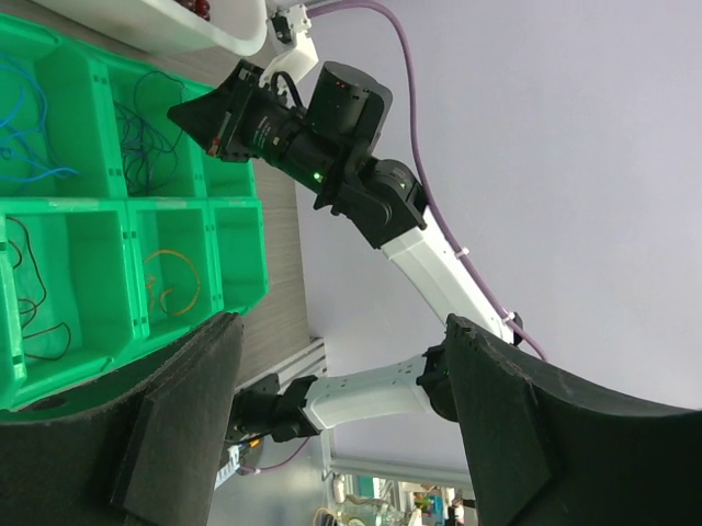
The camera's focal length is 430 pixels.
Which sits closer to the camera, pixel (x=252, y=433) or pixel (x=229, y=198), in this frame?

pixel (x=229, y=198)

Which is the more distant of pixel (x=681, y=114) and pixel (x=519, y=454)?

pixel (x=681, y=114)

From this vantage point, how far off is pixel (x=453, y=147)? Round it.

0.85 metres

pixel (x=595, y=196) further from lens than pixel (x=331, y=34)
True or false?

false

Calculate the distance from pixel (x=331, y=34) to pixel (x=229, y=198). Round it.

0.53 metres

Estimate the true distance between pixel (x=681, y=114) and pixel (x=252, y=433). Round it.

0.88 metres

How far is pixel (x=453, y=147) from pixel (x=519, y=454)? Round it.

0.82 metres

